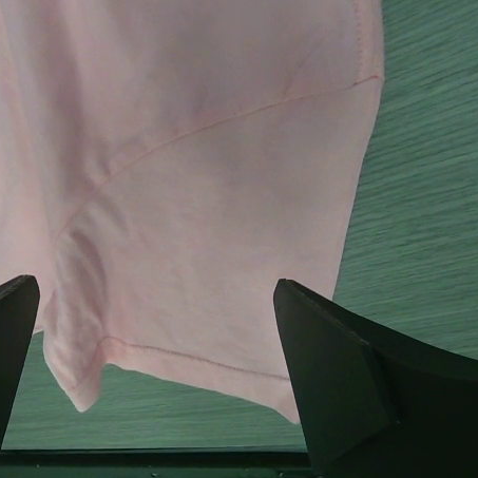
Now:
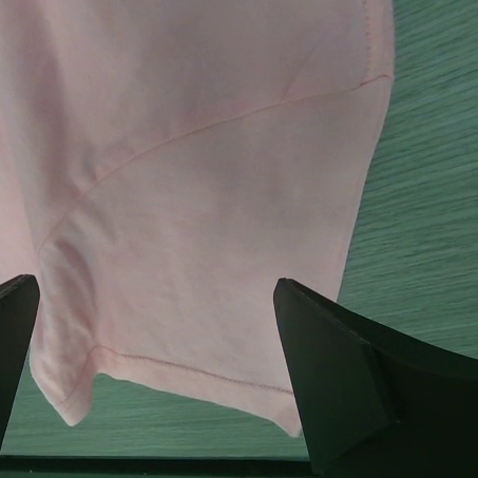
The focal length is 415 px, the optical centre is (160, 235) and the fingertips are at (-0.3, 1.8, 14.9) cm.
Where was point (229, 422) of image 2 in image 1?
[233, 412]
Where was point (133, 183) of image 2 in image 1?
[144, 177]
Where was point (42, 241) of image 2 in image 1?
[58, 232]
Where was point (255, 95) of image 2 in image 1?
[258, 95]
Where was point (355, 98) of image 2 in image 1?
[348, 97]
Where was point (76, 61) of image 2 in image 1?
[94, 65]
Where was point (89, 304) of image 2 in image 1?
[100, 294]
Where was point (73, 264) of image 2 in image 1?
[86, 254]
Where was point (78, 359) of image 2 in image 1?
[89, 347]
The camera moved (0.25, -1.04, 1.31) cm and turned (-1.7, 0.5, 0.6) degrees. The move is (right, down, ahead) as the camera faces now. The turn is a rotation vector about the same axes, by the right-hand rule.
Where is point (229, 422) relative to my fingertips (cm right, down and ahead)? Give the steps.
In image 1: (233, 412)
Lens distortion: small
With the camera's turn undone = (233, 412) rotated by (1.7, -0.5, -0.6) degrees = (230, 397)
Disparity in y = 397 - 422 = -25 px
Pixels from centre = 397 - 235 = 162 px
Depth = (focal length * move down - pixels from centre * move ahead) / disparity = (415 * (-1.04) - 162 * 1.31) / (-25) = (-431.6 - 212.22) / (-25) = -643.82 / (-25) = 25.8 cm
Right of the camera = (x - centre x) * depth / focal length = (229 - 160) * 25.8 / 415 = 4.3 cm
Down from the camera = (y - centre y) * depth / focal length = (422 - 235) * 25.8 / 415 = 11.6 cm
Offset = (right, down, depth) - fingertips = (4.3, 11.6, 25.8) - (-0.3, 1.8, 14.9) = (4.6, 9.8, 10.9) cm
Between the fingers? no
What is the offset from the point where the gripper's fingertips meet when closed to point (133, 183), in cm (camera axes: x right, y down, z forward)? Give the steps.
In image 1: (144, 177)
Lens distortion: small
With the camera's turn undone = (144, 177) rotated by (1.7, -0.5, -0.6) degrees = (140, 165)
Disparity in y = 165 - 183 = -18 px
Pixels from centre = 165 - 235 = -70 px
Depth = (focal length * move down - pixels from centre * move ahead) / disparity = (415 * (-1.04) - (-70) * 1.31) / (-18) = (-431.6 - (-91.7)) / (-18) = -339.9 / (-18) = 18.9 cm
Right of the camera = (x - centre x) * depth / focal length = (133 - 160) * 18.9 / 415 = -1.2 cm
Down from the camera = (y - centre y) * depth / focal length = (183 - 235) * 18.9 / 415 = -2.4 cm
Offset = (right, down, depth) - fingertips = (-1.2, -2.4, 18.9) - (-0.3, 1.8, 14.9) = (-0.9, -4.2, 4.0) cm
Between the fingers? no
